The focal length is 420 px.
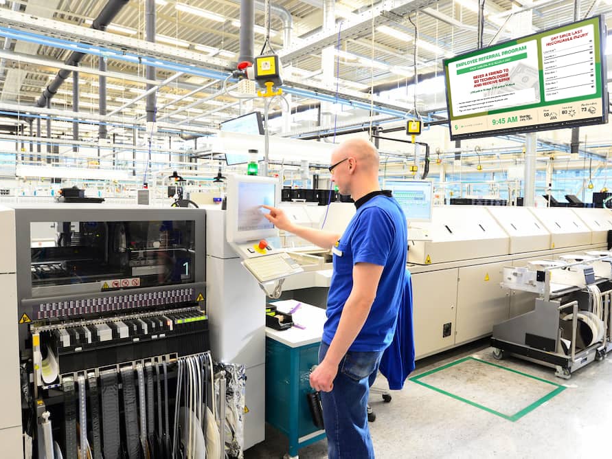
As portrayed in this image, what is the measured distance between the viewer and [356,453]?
4.65 ft

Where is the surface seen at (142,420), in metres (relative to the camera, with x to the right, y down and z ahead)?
(-0.64, 0.74, 1.64)

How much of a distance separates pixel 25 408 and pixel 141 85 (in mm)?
9773

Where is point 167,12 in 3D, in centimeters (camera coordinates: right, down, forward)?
(-212, -330, 640)

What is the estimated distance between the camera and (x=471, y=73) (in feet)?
11.2

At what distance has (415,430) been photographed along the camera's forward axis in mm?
2338

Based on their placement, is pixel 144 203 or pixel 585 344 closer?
pixel 144 203

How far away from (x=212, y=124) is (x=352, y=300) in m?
9.89

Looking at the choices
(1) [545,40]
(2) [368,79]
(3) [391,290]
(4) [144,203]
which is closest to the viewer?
(3) [391,290]

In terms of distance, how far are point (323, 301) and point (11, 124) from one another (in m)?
15.2

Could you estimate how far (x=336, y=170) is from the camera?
1489mm

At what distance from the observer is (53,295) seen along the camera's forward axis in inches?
59.9

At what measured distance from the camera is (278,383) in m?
1.95

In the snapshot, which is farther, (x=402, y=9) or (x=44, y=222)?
(x=402, y=9)

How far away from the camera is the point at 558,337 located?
307cm

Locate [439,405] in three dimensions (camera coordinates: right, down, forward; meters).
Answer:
(0.84, 1.10, 2.63)

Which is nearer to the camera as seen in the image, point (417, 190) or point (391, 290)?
point (391, 290)

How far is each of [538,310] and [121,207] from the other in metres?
2.94

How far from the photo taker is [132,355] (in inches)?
64.7

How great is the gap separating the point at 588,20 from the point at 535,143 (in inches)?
76.1

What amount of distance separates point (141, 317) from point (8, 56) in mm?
4354

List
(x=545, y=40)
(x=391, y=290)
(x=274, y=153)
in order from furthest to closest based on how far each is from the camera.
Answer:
(x=274, y=153) > (x=545, y=40) > (x=391, y=290)

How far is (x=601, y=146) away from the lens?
8.49 metres
